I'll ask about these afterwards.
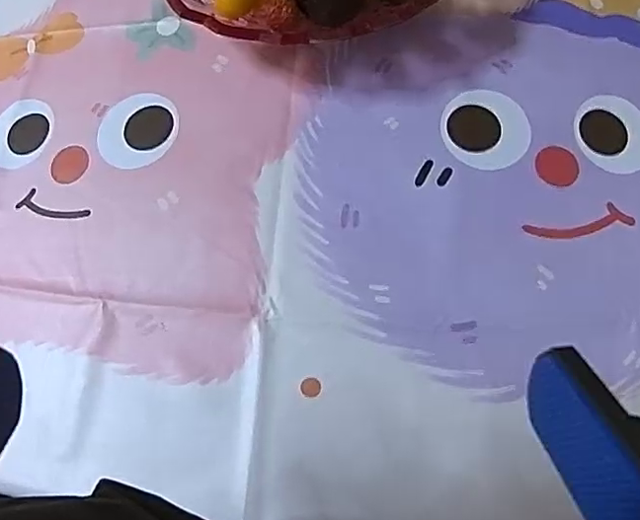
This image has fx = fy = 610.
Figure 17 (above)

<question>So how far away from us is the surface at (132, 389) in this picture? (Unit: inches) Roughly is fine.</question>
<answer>15</answer>
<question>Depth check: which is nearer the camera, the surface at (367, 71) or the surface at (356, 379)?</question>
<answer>surface at (356, 379)</answer>
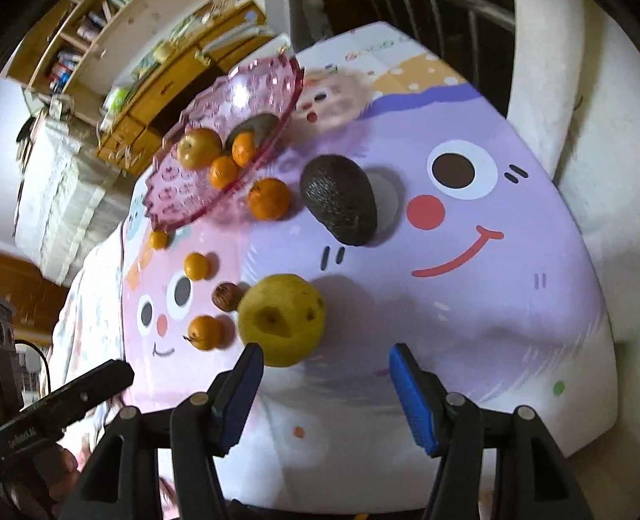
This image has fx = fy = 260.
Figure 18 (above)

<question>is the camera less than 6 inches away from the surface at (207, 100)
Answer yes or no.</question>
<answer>no</answer>
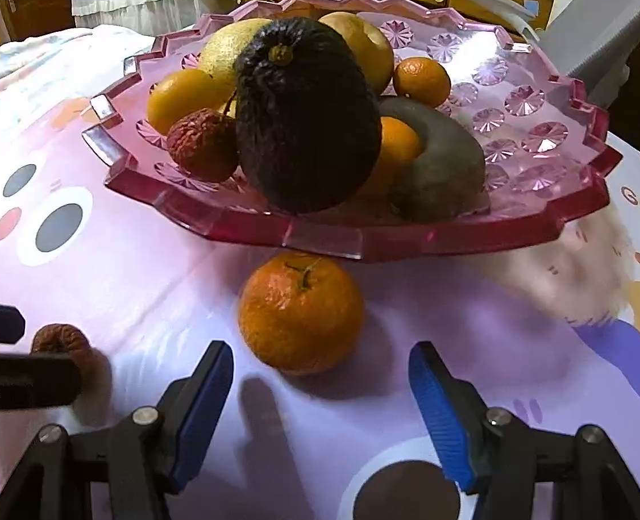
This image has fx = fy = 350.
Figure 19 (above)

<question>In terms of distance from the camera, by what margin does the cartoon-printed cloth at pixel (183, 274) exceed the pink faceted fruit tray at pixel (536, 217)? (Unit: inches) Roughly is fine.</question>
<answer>3</answer>
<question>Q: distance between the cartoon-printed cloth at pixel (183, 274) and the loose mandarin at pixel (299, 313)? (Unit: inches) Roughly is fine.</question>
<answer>3</answer>
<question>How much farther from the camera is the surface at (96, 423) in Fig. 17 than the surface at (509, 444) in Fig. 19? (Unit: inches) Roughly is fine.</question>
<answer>12</answer>
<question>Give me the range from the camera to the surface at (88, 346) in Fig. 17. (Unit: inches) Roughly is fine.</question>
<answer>15</answer>
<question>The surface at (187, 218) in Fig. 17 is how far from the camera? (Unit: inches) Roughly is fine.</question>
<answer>16</answer>
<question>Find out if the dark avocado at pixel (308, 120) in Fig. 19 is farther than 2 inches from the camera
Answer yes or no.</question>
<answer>yes</answer>
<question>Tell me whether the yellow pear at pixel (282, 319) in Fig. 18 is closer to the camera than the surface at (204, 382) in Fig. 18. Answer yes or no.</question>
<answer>yes</answer>
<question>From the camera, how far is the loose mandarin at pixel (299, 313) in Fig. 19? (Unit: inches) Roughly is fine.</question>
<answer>4</answer>
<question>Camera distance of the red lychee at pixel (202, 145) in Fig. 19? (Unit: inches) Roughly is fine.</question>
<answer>5</answer>
